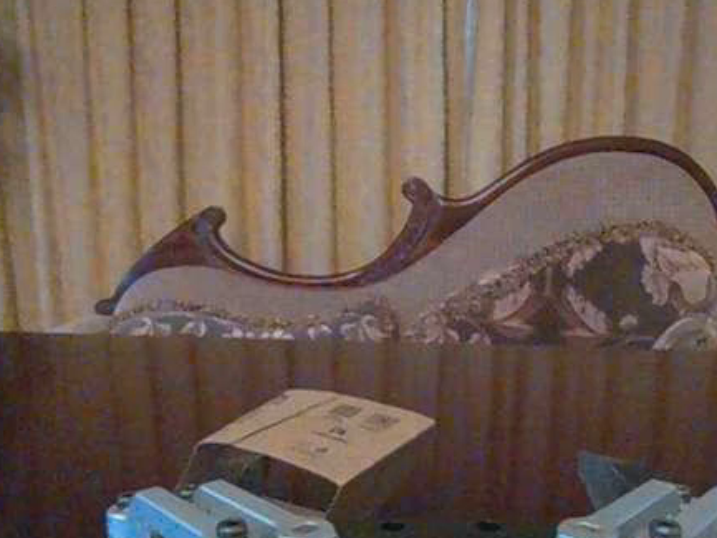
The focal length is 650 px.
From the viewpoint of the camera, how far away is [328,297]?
173.3 cm

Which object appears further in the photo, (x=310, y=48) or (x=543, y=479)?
(x=310, y=48)

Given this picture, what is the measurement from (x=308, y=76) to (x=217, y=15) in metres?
0.368

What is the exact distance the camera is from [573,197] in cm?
162.1

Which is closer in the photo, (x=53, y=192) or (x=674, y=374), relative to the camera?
(x=674, y=374)

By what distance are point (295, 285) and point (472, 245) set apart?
1.602 ft

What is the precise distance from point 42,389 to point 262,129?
194.1 cm

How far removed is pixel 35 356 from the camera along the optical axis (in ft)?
1.683

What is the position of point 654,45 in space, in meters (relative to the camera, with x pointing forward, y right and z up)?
(2.103, 0.966, 0.728)

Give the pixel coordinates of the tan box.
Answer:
(313, 441)

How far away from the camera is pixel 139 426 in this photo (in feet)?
1.196

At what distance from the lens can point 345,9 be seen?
220.8 cm

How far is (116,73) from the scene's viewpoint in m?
2.340

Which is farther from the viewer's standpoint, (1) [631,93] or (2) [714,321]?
(1) [631,93]

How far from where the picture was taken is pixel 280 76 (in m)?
2.260

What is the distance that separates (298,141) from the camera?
2283 millimetres

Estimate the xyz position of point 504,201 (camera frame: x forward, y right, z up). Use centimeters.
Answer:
(169.4, 38.3, 17.7)

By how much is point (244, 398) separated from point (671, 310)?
120.3cm
